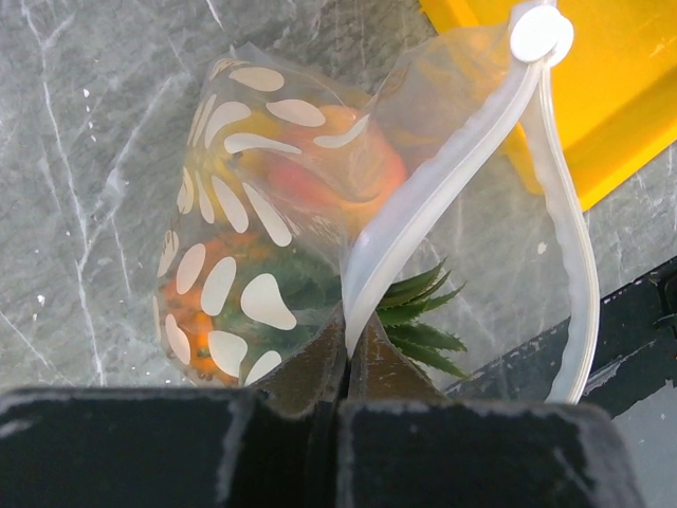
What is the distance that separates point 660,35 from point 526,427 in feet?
1.607

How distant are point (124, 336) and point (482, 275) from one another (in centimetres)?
28.4

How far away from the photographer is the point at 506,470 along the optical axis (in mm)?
30

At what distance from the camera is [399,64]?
33.9cm

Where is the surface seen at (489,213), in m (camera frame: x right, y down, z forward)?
(0.128, -0.035, 0.377)

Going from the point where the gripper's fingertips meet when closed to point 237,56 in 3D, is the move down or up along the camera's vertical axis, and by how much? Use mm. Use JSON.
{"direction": "up", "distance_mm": 159}

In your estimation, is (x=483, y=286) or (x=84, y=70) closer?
(x=84, y=70)

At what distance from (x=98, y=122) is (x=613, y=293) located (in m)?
0.447

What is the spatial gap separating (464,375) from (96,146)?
1.087 feet

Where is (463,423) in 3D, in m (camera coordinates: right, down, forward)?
(0.009, 0.012, 0.032)

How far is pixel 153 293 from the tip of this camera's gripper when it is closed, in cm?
23.7

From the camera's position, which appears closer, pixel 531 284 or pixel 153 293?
pixel 153 293

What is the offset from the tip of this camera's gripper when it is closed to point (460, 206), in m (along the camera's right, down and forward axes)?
(0.095, -0.057, 0.223)

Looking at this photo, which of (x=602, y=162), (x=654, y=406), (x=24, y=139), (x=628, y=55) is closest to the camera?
(x=24, y=139)

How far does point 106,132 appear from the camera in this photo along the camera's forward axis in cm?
32.4

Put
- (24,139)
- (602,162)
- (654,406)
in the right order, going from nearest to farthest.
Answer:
(24,139)
(602,162)
(654,406)

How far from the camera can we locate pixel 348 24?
341mm

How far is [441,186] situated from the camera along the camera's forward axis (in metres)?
0.110

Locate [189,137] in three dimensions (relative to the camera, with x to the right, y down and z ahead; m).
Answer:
(-0.103, -0.081, 0.327)

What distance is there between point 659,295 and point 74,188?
1.654ft

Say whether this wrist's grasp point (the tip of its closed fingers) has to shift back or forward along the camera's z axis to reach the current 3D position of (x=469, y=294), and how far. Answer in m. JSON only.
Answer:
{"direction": "forward", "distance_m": 0.234}

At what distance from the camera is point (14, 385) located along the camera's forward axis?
13.13 inches

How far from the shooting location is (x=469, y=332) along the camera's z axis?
387mm

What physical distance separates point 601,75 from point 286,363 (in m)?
0.411

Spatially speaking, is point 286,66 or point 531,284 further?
point 531,284

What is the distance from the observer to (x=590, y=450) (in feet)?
0.099

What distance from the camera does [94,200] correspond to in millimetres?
328
